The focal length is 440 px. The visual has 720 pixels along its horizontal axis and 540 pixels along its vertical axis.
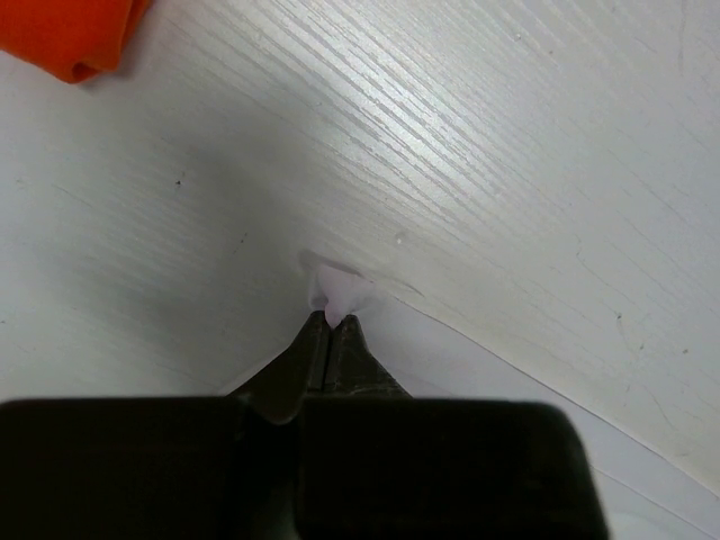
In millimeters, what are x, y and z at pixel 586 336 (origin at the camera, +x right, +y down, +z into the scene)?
(89, 24, 166)

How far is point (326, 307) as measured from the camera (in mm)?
150

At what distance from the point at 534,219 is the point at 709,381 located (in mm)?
112

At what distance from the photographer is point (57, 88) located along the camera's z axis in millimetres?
119

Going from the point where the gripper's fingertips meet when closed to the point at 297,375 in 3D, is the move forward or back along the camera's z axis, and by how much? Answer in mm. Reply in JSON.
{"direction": "back", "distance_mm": 58}

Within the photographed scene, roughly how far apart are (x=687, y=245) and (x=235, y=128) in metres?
0.162

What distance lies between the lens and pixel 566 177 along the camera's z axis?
144 millimetres

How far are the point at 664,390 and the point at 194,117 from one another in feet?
0.671

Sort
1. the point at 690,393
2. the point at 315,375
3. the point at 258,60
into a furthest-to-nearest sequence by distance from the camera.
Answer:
the point at 690,393 → the point at 258,60 → the point at 315,375

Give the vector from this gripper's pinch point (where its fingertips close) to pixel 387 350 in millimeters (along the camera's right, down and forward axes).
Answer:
(18, 11, 9)

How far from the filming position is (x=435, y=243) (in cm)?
14.7

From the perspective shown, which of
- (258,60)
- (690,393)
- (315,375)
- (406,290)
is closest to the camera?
(315,375)

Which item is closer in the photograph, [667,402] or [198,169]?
[198,169]

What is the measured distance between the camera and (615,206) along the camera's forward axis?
15.0 cm

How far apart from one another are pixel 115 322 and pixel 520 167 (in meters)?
0.141

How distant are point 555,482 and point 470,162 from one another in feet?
0.398

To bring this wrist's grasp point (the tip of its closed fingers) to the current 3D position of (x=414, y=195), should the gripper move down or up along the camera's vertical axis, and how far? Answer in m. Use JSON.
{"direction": "up", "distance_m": 0.042}

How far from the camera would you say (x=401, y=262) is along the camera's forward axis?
14.8cm

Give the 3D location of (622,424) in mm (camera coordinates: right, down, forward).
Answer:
(114, 63, 184)

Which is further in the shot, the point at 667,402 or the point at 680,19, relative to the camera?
the point at 667,402

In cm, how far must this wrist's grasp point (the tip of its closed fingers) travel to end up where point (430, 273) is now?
3.6

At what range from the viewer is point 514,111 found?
0.135m

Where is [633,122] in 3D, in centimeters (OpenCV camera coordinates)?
(9.1, -4.9, 14.0)

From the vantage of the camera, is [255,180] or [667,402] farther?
[667,402]

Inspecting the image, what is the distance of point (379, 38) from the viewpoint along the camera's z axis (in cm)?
12.4

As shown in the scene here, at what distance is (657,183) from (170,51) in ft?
0.522

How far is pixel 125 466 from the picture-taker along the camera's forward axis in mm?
32
